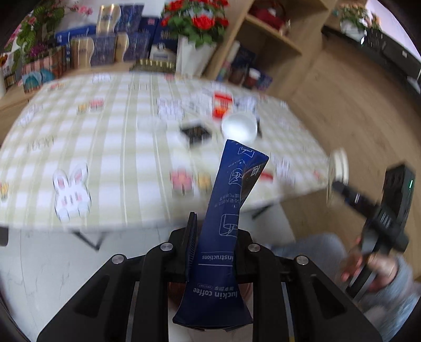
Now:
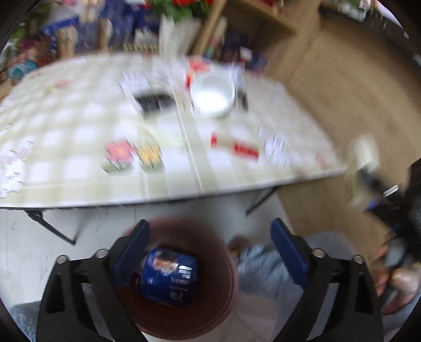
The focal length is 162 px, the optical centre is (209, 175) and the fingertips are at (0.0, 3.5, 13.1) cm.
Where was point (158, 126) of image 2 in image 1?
[203, 156]
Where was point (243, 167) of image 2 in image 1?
[263, 188]
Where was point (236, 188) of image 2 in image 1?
[260, 203]
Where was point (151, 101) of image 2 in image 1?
[196, 135]
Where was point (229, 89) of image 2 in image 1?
[252, 125]
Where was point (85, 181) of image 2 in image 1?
[158, 204]
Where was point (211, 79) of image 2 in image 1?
[239, 117]
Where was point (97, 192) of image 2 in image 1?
[171, 213]
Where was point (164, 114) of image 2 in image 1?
[204, 145]
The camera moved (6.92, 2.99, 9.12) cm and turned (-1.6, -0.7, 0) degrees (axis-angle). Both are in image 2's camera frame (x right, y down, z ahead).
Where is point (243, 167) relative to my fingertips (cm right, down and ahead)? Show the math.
In image 1: (263, 188)
Lens distortion: too large to triangulate
Depth by eye ~ 24.2 cm
Right of the camera ~ 5.2 cm
Down from the camera ~ -1.1 cm
Offset = (right, down, depth) - fingertips = (5.2, -1.1, 24.2) - (0.0, 3.5, 13.1) = (5.2, -4.6, 11.1) cm
Is that point where the fingertips would close? no
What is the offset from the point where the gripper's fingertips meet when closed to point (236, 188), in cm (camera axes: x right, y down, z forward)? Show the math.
In image 1: (260, 203)
Lens distortion: too large to triangulate
Depth by eye ~ 21.6 cm
Right of the camera = (x - centre x) * depth / focal length = (236 - 209) * 21.6 / 162 = 3.6 cm
Down from the camera = (y - centre y) * depth / focal length = (188 - 175) * 21.6 / 162 = 1.7 cm
Offset = (right, down, depth) - fingertips = (3.6, 1.7, 21.6) - (0.0, 3.5, 13.1) = (3.6, -1.8, 8.5) cm
Is that point where the fingertips would close? no
